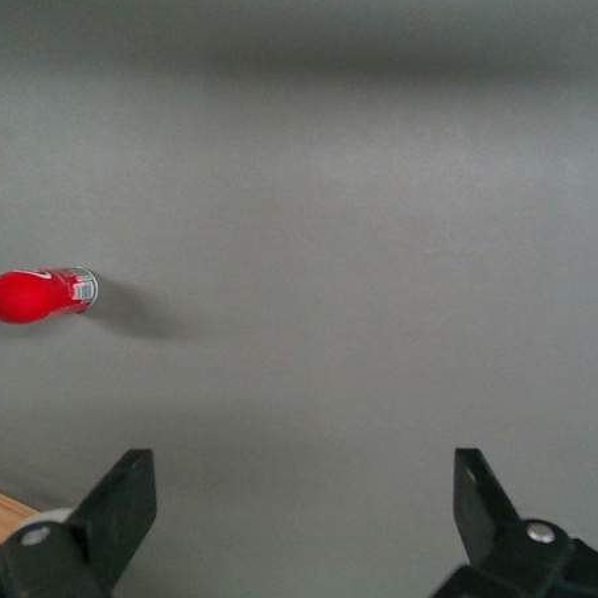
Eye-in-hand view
to reach the bottle located at [21, 296] the gripper should move how much each direction in its frame
Answer in centimeters. Head 25.8 centimetres to the left, 0.6 centimetres up and 28.2 centimetres forward.
